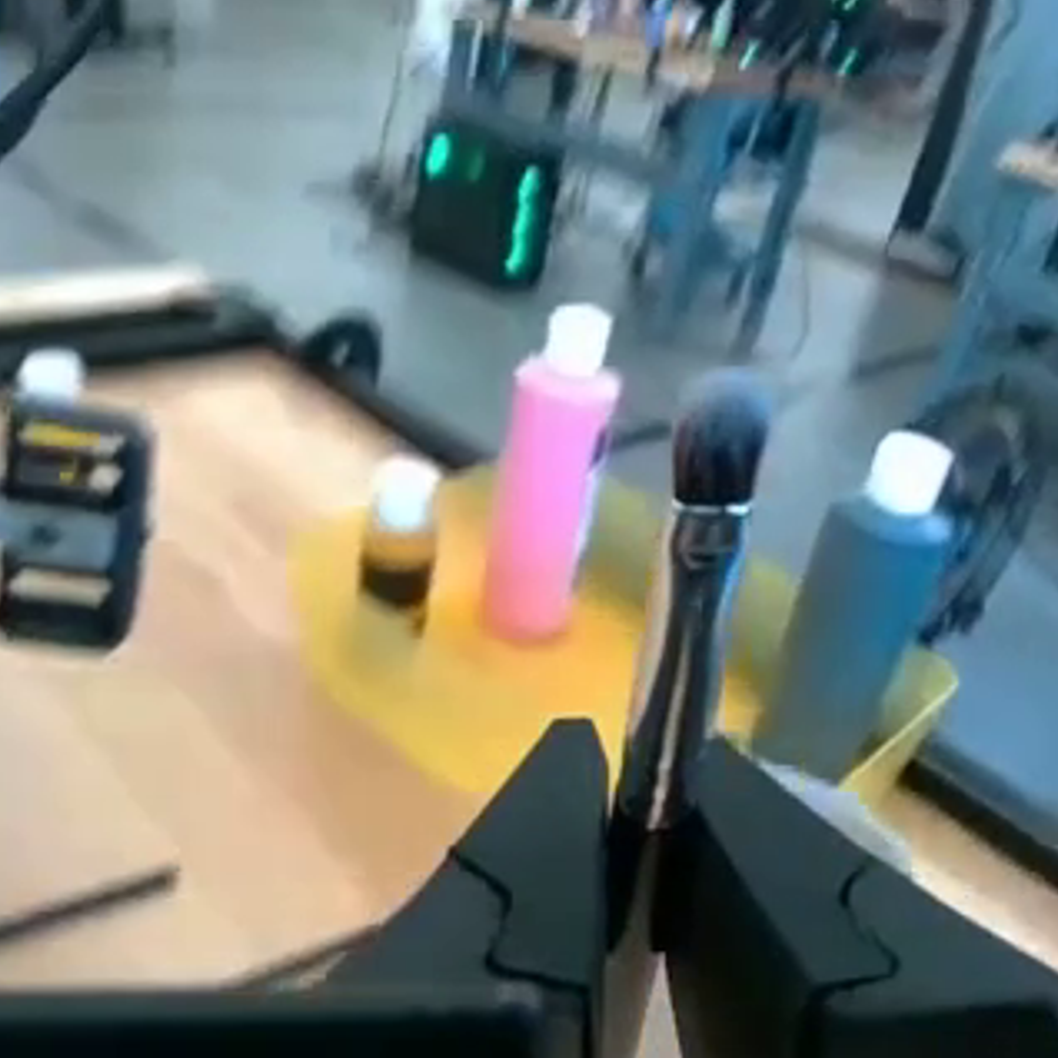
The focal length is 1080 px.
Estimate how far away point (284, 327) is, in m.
0.819
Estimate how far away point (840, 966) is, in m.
0.061
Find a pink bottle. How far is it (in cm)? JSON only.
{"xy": [563, 397], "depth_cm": 49.0}
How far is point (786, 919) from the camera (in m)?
0.067
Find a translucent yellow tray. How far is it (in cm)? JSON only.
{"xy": [454, 690], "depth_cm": 42.7}
